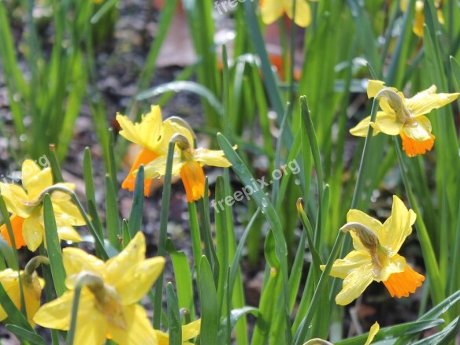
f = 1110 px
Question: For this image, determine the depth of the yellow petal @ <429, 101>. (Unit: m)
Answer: 0.748 m

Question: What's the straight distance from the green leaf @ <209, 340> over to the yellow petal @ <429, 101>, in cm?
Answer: 21.9 cm

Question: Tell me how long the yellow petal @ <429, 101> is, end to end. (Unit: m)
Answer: 0.037 m

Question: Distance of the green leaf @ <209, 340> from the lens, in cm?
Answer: 69.9 cm

